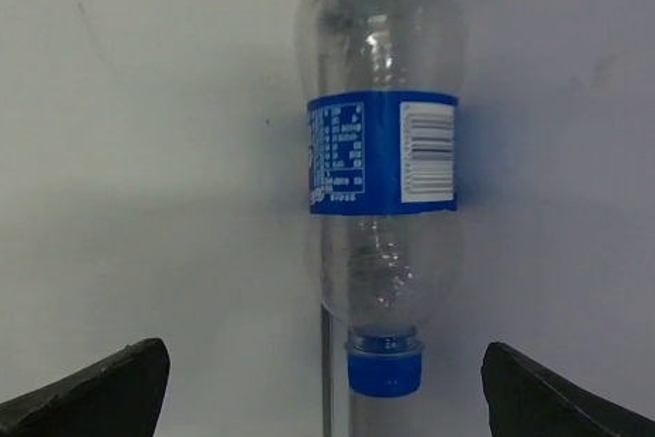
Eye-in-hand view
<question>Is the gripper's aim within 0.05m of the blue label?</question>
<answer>Yes.</answer>
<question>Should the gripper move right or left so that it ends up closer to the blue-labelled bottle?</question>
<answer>Right.</answer>
